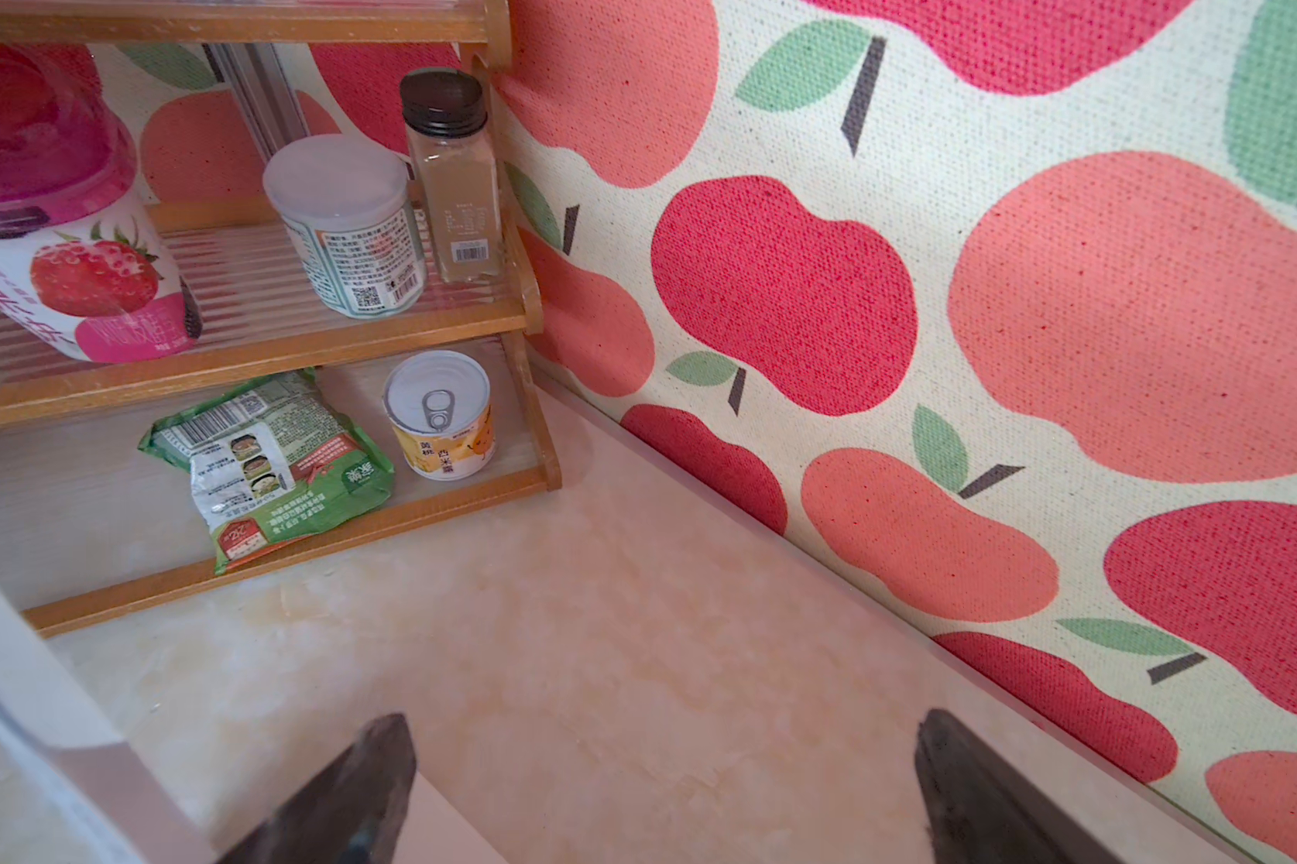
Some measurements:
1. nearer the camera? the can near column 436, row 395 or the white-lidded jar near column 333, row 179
The white-lidded jar
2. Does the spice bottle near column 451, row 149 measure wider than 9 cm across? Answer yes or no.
No
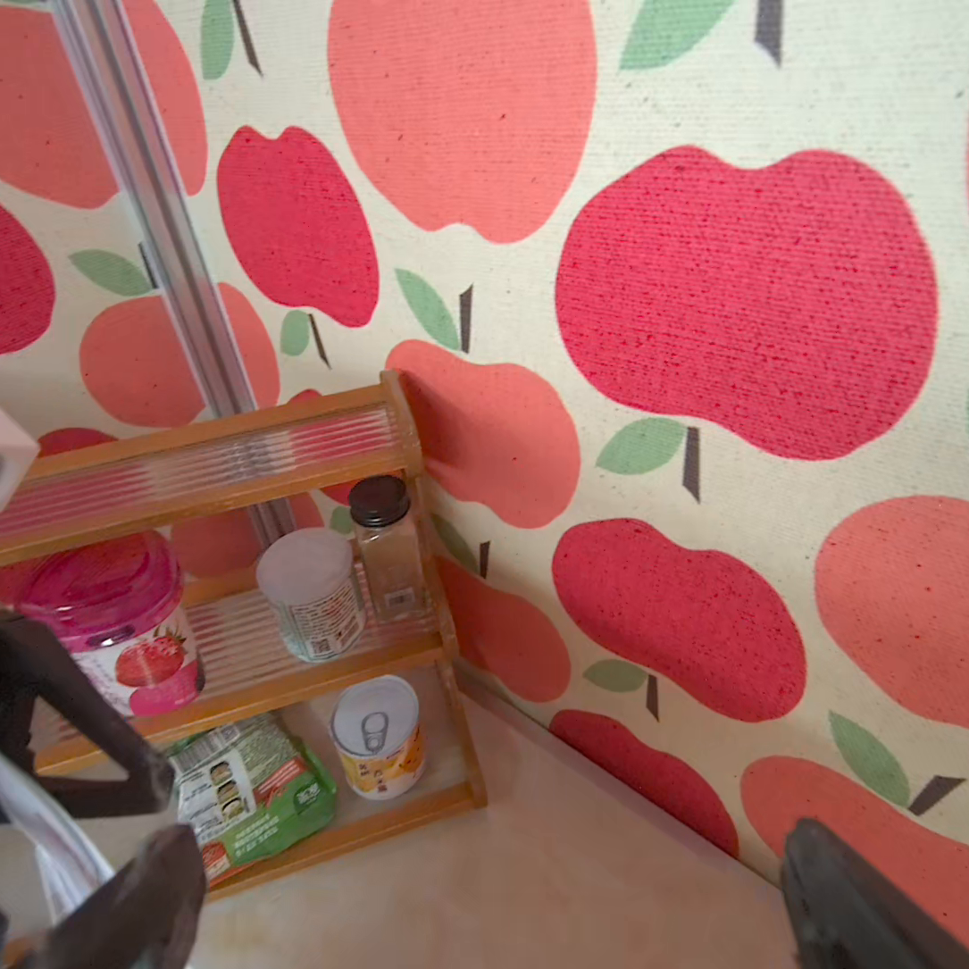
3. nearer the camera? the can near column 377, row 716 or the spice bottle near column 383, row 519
The spice bottle
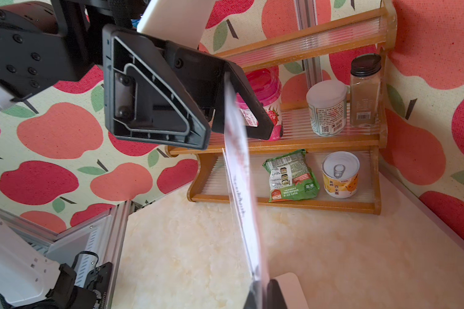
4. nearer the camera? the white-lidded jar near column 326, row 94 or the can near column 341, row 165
The white-lidded jar
